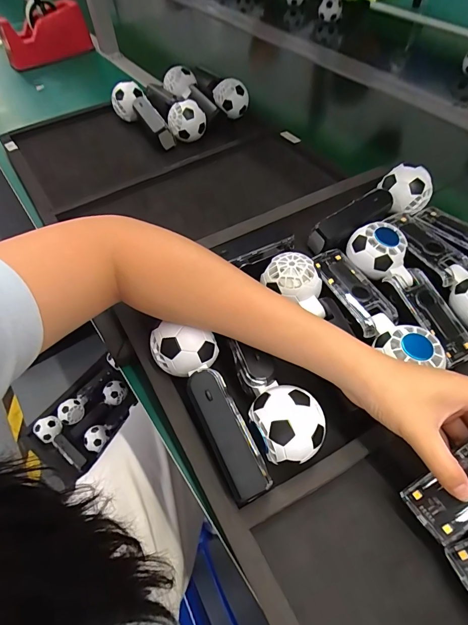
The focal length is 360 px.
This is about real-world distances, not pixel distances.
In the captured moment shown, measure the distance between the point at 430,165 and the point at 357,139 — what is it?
428mm

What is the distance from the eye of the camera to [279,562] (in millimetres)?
280

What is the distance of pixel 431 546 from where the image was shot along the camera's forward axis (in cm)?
28.8

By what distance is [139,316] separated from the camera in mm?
369

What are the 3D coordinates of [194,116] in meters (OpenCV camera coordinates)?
(-0.068, -0.339, 0.620)

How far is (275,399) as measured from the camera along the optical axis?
30.0cm

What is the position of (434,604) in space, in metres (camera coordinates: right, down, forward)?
(0.149, 0.216, 0.265)

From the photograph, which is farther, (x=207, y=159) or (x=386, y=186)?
(x=207, y=159)

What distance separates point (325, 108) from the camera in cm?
166.0

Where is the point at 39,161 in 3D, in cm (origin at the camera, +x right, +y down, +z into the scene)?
(-36.0, -27.9, 66.1)

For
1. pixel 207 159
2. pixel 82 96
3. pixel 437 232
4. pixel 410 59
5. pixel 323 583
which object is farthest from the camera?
pixel 410 59

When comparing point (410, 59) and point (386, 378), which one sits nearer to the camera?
point (386, 378)

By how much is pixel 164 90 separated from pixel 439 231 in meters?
0.594

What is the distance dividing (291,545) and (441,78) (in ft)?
5.612

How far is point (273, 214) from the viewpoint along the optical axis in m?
0.463

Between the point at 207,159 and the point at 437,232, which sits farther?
the point at 207,159

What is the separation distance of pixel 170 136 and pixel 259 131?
15.9 centimetres

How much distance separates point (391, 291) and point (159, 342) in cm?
25.1

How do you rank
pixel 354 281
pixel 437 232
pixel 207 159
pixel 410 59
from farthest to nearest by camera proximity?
1. pixel 410 59
2. pixel 207 159
3. pixel 437 232
4. pixel 354 281

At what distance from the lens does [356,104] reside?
5.184 ft

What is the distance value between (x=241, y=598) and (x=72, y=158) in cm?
102.7

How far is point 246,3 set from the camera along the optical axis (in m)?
1.401

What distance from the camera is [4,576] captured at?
0.219 m
